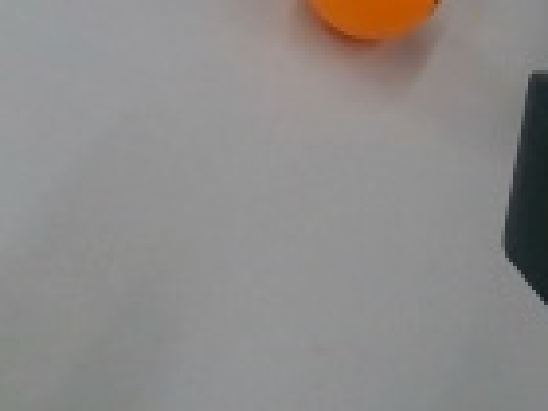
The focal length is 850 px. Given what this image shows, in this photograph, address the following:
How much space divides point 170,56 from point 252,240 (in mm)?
58

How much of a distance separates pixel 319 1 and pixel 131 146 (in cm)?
6.9

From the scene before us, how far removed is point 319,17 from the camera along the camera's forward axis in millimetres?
252

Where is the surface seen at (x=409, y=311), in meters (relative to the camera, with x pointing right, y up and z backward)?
(0.030, -0.024, -0.206)

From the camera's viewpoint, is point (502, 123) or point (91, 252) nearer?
point (91, 252)

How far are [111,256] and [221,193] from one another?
0.108 feet

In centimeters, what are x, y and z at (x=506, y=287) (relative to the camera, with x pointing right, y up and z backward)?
(5.4, -1.9, -21.9)

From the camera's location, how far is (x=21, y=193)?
190 mm

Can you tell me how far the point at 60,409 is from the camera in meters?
0.167

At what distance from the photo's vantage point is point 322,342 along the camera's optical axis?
0.638ft

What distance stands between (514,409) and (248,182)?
0.077 metres

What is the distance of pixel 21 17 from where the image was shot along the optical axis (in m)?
0.218

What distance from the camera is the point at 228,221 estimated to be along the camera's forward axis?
0.204 meters

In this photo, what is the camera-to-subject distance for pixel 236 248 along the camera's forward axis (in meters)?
0.200

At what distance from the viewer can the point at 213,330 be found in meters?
0.187

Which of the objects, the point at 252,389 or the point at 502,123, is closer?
the point at 252,389

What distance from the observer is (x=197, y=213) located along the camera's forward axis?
0.663 ft

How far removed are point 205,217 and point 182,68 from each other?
0.153ft

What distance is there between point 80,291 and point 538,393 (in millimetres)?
104

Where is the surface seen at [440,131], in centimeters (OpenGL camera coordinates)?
(4.4, 2.1, -24.1)

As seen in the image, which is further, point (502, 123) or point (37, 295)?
point (502, 123)
